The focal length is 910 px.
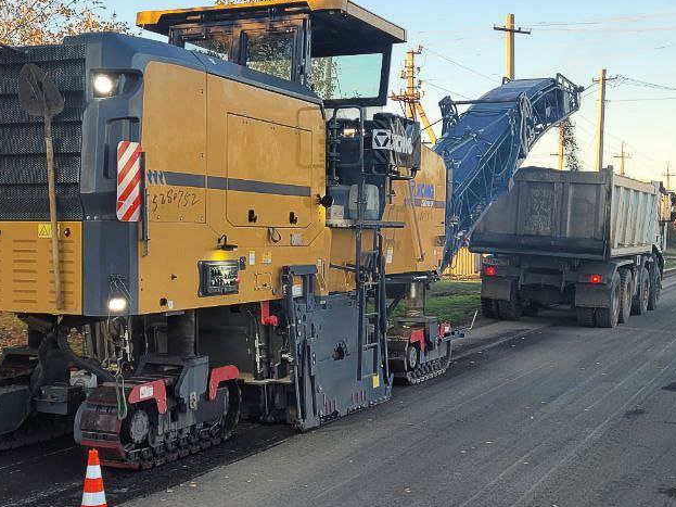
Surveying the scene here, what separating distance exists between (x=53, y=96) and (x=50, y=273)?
129 centimetres

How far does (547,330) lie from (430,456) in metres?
10.6

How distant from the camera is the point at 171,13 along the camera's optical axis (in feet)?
31.1

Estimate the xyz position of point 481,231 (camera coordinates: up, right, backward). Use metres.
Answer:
(0.45, 3.03, -19.35)

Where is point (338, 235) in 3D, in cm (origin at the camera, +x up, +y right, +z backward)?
(19, 0, -977)

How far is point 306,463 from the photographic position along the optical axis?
25.7ft

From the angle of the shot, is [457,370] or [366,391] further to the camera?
[457,370]

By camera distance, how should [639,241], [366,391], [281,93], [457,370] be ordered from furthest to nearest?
[639,241] → [457,370] → [366,391] → [281,93]

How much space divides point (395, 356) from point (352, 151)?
124 inches

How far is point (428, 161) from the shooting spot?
1229 centimetres

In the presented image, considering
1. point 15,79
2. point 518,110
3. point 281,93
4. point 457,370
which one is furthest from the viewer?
point 518,110

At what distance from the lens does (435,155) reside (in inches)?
499

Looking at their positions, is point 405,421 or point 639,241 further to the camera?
point 639,241

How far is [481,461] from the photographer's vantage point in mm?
7996

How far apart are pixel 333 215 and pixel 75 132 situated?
341 centimetres

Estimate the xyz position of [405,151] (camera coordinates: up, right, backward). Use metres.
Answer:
(1.08, 0.72, -9.78)

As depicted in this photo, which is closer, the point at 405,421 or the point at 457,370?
the point at 405,421

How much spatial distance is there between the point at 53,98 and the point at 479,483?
14.5ft

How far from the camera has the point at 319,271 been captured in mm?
9321

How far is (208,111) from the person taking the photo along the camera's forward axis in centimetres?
747

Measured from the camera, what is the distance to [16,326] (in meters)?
13.9

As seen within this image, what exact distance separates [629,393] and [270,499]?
6281 millimetres

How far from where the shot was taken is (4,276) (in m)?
6.97
